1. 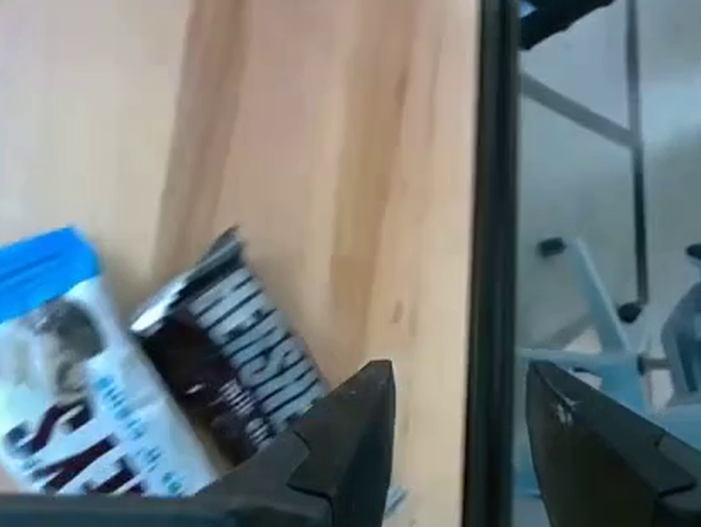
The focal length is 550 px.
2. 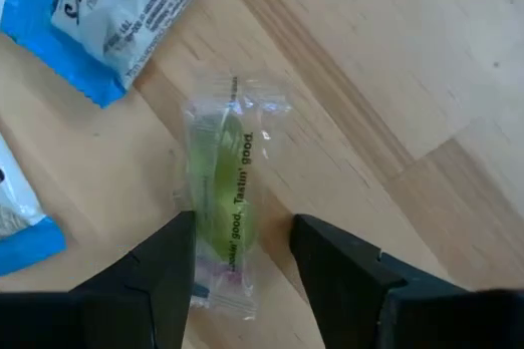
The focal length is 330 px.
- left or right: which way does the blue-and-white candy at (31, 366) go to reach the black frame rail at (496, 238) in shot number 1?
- Right
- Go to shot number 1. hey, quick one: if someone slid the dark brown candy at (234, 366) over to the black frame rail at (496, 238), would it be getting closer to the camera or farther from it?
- Farther
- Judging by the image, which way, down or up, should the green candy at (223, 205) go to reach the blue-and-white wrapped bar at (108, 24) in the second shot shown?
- Up
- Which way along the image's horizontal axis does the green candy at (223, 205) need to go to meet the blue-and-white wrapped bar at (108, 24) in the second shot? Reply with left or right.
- Left
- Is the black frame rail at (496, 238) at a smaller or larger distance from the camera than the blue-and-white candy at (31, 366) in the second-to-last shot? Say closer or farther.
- Farther
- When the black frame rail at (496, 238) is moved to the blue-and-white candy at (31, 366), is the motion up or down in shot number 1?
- Down
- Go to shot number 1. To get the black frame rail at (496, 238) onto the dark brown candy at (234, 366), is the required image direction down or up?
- Down
